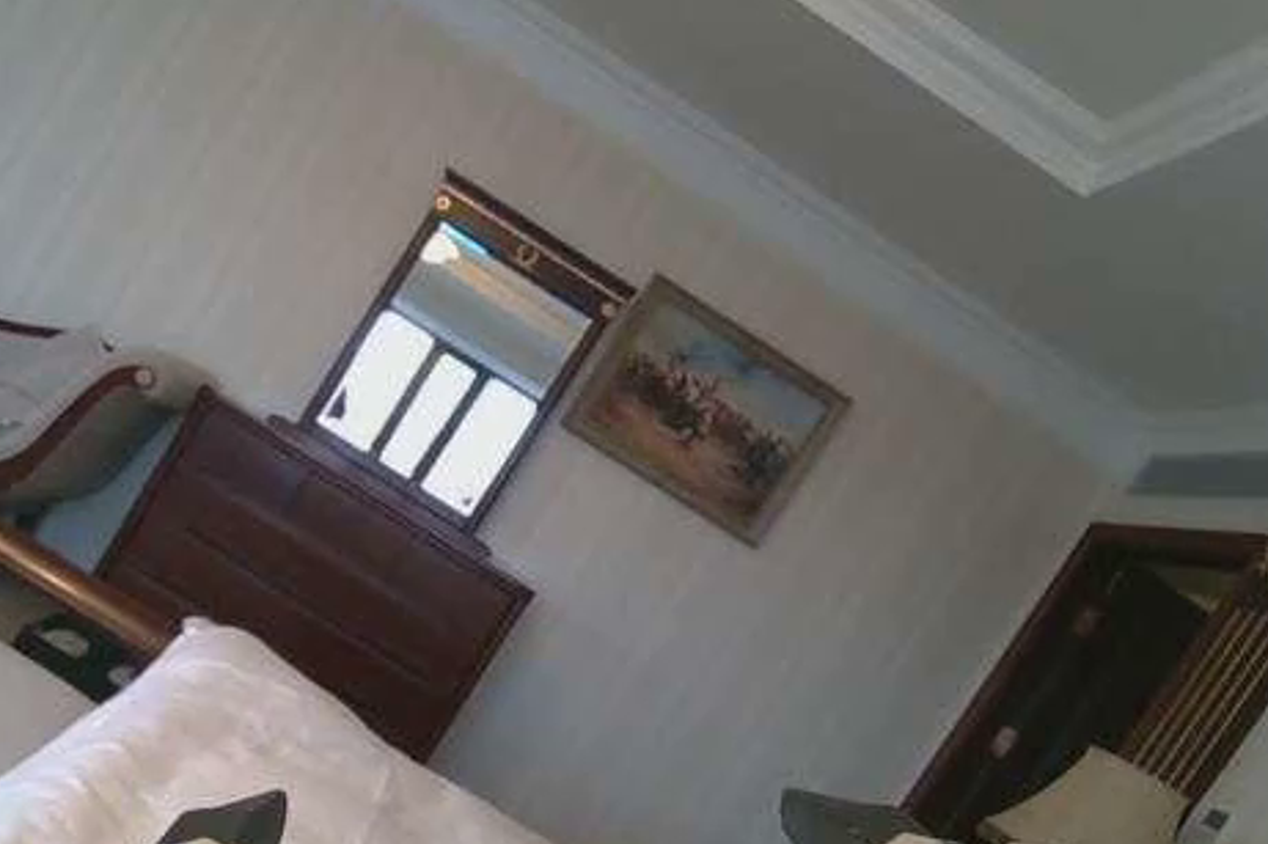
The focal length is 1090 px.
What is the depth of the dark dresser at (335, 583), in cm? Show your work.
Physical size: about 112.0 cm
Opposite edges: (152, 477), (483, 669)
Size in pixels = sqrt((483 - 152)^2 + (669 - 477)^2) = 383 px
Distance from the camera = focal length * physical size / size in pixels = 1090 * 112.0 / 383 = 318.7 cm
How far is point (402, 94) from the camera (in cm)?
352.5
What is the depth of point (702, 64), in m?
3.20
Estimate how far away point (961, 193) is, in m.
3.03
